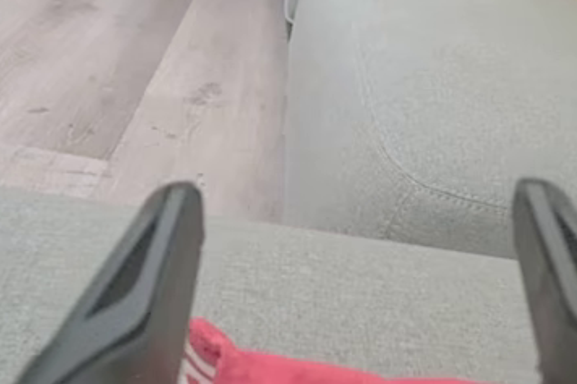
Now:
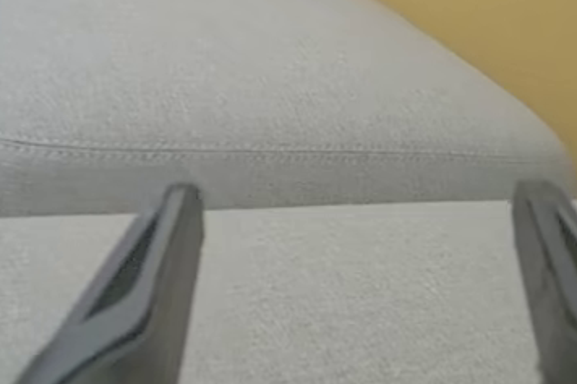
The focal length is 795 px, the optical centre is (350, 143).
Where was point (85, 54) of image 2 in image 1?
[496, 128]
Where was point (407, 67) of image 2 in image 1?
out of view
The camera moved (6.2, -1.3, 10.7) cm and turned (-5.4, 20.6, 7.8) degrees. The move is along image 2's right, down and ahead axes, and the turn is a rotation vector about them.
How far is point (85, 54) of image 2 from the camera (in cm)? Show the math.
Same point in image 1: (496, 128)
Lens distortion: small
Without the rotation = (496, 128) rotated by (5.4, -20.6, -7.8) degrees = (199, 52)
Shift in x = 199 - 85 = 114 px
Pixels from centre = 199 - 350 = -151 px
Depth = (focal length * move right - pixels from centre * move ahead) / shift = (795 * 6.2 - (-151) * 10.7) / 114 = (4929 - (-1615.7)) / 114 = 6544.7 / 114 = 57.4 cm
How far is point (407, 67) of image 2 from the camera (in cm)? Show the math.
Same point in image 1: out of view, so can't triangulate
Estimated depth ~ 73.1 cm
